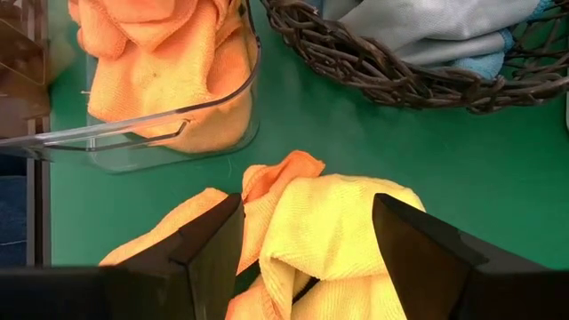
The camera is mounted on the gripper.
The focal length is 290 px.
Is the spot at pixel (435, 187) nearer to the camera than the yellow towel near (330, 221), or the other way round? The yellow towel near (330, 221) is the nearer one.
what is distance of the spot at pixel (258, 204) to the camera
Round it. About 19 cm from the camera.
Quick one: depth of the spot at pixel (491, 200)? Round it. Looks like 23 cm.
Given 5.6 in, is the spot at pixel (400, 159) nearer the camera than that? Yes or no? no
